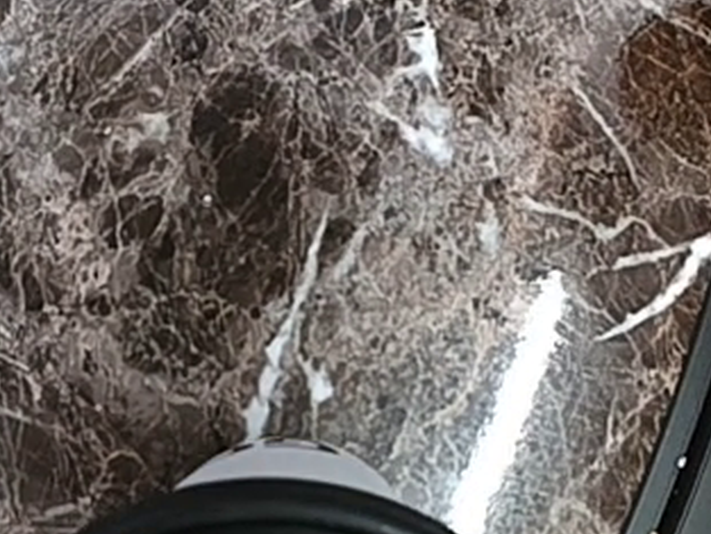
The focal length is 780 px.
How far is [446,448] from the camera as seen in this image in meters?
0.214

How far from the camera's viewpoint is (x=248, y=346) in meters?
0.211

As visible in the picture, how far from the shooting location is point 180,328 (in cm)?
21.0

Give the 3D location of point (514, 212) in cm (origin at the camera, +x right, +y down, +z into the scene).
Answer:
(4.7, -1.6, 22.6)

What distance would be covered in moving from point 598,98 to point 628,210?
36 millimetres

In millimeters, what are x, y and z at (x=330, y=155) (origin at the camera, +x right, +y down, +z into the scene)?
(-7, -32, 222)

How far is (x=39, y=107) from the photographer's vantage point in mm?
214

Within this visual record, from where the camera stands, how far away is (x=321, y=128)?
22.3cm

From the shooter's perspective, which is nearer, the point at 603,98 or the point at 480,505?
the point at 480,505

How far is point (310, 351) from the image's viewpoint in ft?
0.699

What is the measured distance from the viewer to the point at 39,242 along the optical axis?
208mm

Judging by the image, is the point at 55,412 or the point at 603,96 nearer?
the point at 55,412

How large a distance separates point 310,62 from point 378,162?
36 millimetres

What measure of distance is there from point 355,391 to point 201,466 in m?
0.047

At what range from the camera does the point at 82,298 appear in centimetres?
20.7

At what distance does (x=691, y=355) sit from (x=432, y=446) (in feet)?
0.289

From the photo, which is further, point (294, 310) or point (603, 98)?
point (603, 98)

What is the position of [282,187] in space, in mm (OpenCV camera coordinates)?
(-20, -22, 219)

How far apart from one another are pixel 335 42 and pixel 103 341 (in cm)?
11.0

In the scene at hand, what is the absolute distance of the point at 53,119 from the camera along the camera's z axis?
21.4cm

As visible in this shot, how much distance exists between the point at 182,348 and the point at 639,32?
17.7 cm
